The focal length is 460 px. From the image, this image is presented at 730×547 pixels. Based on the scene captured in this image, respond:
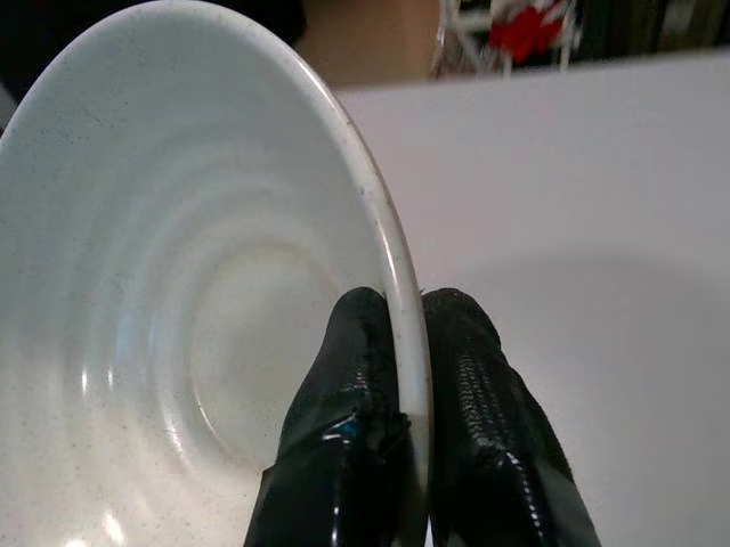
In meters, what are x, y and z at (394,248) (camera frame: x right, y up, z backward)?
(0.004, 0.003, -0.070)

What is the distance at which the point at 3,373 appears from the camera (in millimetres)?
149

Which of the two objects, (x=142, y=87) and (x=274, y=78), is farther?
(x=142, y=87)

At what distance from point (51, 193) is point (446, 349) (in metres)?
0.14

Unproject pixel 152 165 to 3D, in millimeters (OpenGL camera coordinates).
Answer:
(-64, 31, -138)

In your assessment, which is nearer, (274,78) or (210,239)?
(274,78)

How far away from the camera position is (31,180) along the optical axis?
0.14 meters

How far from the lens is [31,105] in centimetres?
12.8

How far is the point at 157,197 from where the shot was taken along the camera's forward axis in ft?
0.47

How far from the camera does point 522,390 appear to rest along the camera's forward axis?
0.06 metres

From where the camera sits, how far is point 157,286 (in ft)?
0.49

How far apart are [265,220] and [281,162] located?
20 millimetres

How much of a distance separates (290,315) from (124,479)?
0.08 meters

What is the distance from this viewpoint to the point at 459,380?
6.4 centimetres

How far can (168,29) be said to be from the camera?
0.10 meters

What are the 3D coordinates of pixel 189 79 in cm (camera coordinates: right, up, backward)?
(-4.2, 4.6, -11.1)

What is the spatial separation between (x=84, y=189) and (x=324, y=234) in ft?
0.29

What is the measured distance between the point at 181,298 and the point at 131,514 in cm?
6.7

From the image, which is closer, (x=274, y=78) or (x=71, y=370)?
(x=274, y=78)

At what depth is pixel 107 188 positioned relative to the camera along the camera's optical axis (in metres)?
0.14

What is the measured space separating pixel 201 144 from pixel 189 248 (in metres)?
0.03
